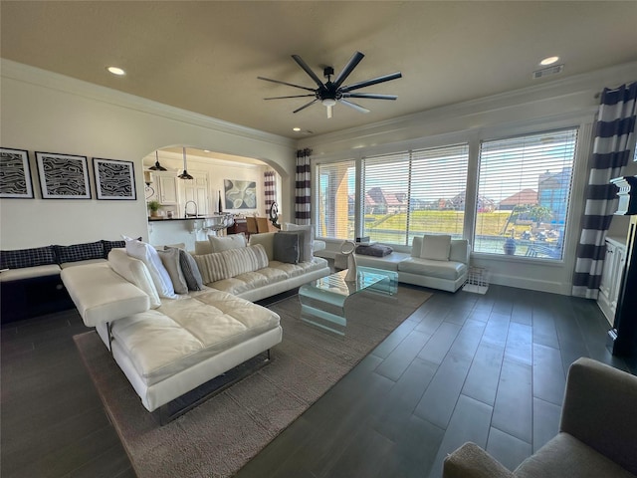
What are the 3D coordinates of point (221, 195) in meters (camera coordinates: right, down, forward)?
(-3.50, -1.56, 9.23)

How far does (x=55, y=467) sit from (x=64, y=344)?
1.59 metres

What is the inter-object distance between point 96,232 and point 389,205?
494 cm

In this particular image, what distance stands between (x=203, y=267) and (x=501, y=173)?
14.8 feet

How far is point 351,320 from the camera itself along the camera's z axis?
2955 millimetres

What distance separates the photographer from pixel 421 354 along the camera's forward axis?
229 centimetres

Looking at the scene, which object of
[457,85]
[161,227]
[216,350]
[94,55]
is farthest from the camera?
[161,227]

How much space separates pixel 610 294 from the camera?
9.46ft

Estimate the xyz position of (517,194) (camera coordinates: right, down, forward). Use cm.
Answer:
(301, -67, 387)

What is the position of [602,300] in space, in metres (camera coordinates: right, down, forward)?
(3.48, 0.75, 3.13)

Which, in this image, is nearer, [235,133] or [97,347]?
[97,347]

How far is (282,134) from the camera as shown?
593 cm

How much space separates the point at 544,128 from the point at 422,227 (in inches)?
86.3

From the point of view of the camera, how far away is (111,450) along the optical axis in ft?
4.62

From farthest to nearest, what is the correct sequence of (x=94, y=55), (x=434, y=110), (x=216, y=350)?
(x=434, y=110) > (x=94, y=55) > (x=216, y=350)

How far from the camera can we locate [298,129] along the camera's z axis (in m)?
5.50

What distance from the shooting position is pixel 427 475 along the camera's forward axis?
4.16 ft

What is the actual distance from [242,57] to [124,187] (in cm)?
262

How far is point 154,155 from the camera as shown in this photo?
24.5ft

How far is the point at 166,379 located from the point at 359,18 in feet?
10.1

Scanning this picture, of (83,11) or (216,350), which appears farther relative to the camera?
(83,11)

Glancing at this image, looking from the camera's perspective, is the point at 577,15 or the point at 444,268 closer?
the point at 577,15

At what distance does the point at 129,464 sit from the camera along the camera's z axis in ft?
4.37
